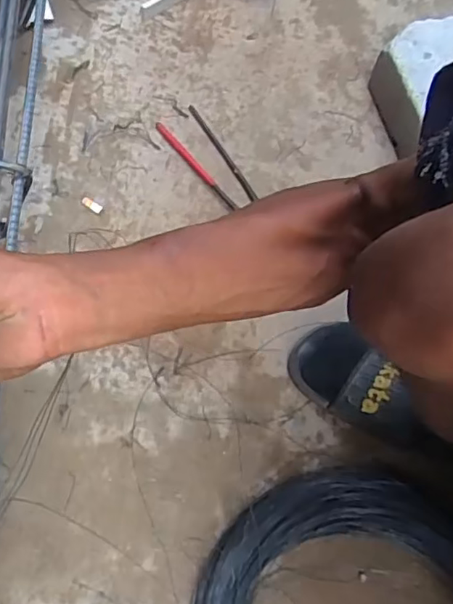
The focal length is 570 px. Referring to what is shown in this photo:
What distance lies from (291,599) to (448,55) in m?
0.646

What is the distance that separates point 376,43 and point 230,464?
0.600 metres

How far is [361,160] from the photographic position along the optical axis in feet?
2.489

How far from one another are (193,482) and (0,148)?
396 millimetres

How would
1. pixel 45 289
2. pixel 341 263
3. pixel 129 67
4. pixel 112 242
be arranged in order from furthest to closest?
pixel 129 67 → pixel 112 242 → pixel 341 263 → pixel 45 289

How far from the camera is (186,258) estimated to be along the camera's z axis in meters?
0.341

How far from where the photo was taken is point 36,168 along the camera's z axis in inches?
27.03

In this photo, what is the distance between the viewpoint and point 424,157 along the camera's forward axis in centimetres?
33.5

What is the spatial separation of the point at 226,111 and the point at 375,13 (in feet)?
0.878

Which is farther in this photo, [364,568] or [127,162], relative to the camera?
[127,162]

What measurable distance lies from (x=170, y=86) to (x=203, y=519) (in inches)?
21.21

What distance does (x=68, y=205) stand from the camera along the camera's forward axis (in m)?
0.678

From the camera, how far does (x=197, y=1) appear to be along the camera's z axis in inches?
31.31

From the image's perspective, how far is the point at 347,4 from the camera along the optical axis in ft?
2.705

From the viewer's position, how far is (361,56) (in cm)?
80.5

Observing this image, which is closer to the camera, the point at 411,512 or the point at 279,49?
the point at 411,512

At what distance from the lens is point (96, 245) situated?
2.202 ft

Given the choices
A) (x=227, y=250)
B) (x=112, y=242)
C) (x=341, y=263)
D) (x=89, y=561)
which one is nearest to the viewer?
(x=227, y=250)

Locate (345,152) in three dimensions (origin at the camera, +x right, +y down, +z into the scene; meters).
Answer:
(0.147, -0.193, 0.757)

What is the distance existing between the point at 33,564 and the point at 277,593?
24.7 centimetres

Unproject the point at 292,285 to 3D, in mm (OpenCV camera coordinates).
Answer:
(41, -11, 390)

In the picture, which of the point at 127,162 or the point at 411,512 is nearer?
the point at 411,512

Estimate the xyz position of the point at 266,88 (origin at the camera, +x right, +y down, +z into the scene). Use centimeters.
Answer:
(4.8, -28.7, 77.3)
